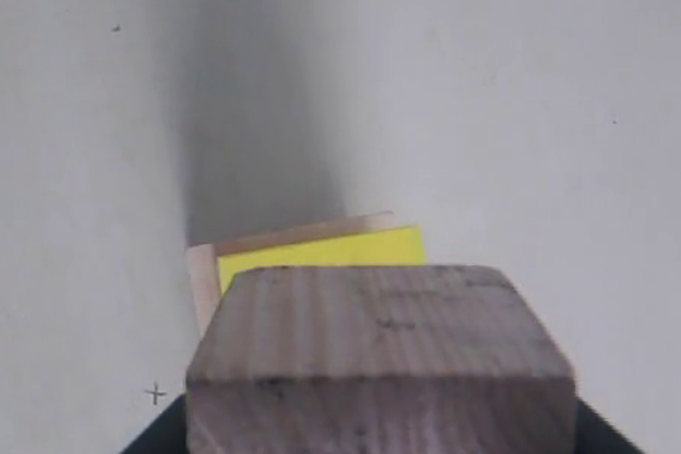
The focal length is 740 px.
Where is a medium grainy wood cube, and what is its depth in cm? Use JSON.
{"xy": [382, 411], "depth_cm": 8.8}
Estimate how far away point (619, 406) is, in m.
0.39
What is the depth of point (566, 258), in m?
0.39
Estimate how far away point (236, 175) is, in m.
0.36
